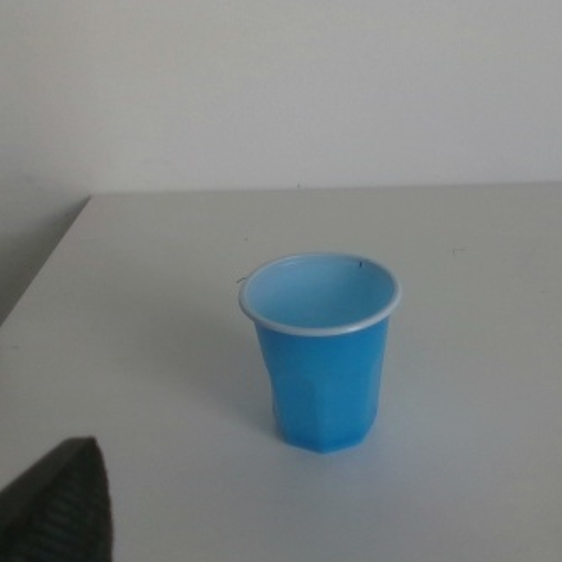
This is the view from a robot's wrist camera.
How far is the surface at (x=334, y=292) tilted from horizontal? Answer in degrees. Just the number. 83
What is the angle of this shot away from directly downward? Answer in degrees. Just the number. 62
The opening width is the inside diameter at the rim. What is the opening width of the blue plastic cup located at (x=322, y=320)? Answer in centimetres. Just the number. 6
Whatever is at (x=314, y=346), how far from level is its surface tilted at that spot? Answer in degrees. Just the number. 80
